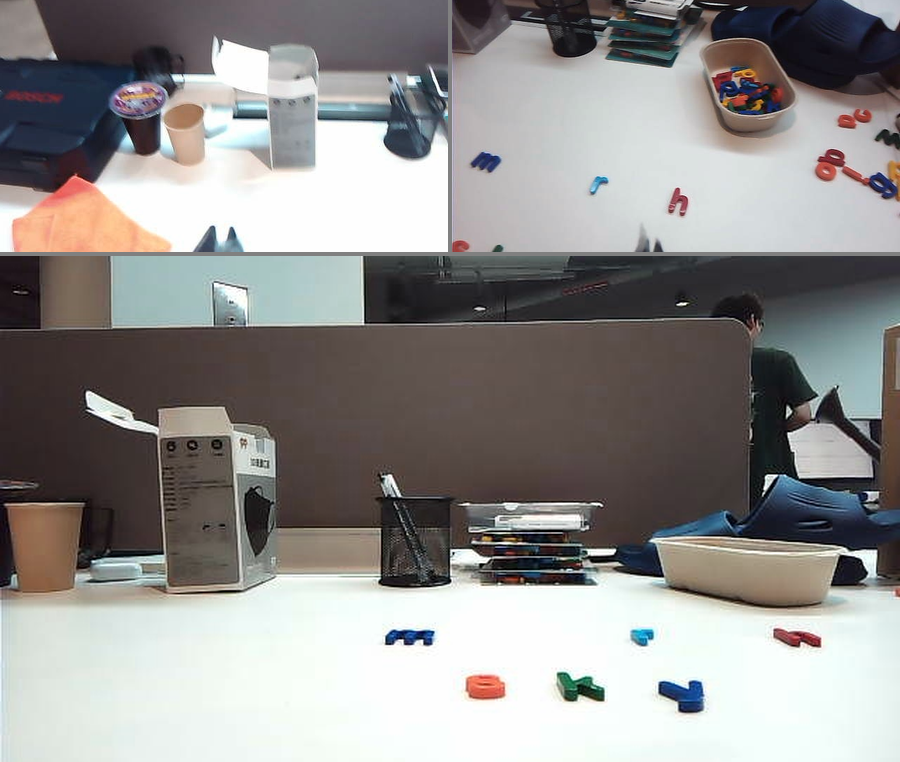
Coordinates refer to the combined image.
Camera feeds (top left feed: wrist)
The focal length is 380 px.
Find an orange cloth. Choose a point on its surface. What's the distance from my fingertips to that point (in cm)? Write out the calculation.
Where the fingertips would meet: pixel (221, 240), depth ≈ 9.5 cm
Orange cloth: pixel (84, 242), depth ≈ 55.7 cm
Forward = object depth − fingertip depth = 55.7 − 9.5 = 46.2 cm
Right of the fingertips ≈ -24.3 cm
Down from the fingertips ≈ 18.7 cm
Distance = √(forward² + right² + down²) = √(46.2² + (-24.3)² + 18.7²) = 55.4 cm
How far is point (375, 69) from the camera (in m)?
0.845
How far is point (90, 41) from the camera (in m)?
0.866
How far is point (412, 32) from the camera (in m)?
0.786
